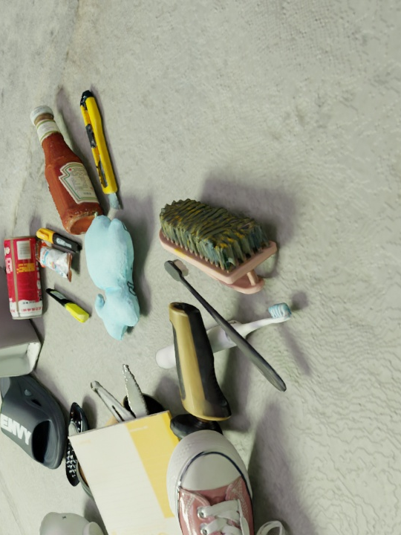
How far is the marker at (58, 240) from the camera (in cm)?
103.5
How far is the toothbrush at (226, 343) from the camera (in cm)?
72.0
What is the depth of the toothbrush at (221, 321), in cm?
67.9
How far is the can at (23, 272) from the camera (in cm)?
111.2
